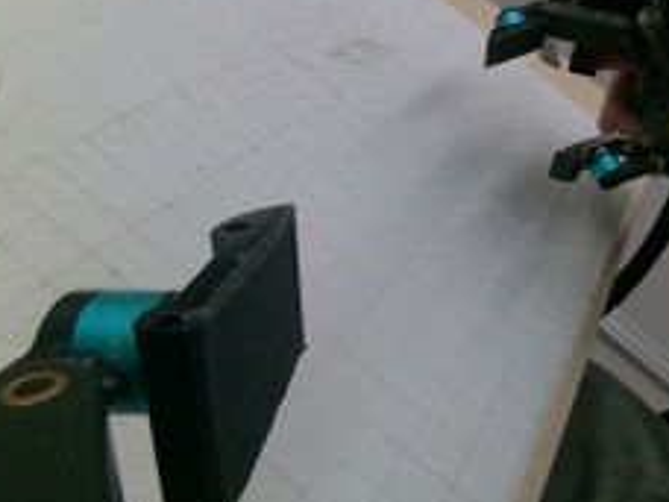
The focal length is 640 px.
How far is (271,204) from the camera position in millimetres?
317

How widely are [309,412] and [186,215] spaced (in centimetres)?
10.2

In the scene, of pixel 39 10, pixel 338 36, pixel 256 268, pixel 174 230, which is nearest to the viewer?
pixel 256 268

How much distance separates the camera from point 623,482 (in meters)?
0.370

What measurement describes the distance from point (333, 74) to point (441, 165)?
8.9 centimetres

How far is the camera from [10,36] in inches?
12.43

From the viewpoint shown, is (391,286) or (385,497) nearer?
(385,497)

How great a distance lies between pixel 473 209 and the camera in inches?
14.76

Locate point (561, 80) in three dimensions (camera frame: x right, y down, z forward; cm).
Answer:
(19.9, -15.0, 52.9)

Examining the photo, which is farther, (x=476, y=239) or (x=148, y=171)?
(x=476, y=239)

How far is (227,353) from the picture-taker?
7.8 cm

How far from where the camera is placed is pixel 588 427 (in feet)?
1.278

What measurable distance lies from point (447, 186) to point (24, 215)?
21.8 centimetres

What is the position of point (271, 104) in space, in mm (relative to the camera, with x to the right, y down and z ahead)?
(-33, -81, 360)

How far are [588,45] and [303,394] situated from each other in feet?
0.926

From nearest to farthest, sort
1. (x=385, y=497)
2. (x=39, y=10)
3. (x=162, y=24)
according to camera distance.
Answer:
(x=385, y=497), (x=39, y=10), (x=162, y=24)

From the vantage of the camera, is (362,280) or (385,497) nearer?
(385,497)

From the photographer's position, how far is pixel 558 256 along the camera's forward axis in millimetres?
379

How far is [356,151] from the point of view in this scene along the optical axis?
36.6 cm

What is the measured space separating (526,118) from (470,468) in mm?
288

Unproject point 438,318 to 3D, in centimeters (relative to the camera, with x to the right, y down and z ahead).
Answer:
(5.2, 3.3, 31.3)

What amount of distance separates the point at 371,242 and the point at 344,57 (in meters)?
0.151

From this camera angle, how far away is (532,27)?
1.240 ft
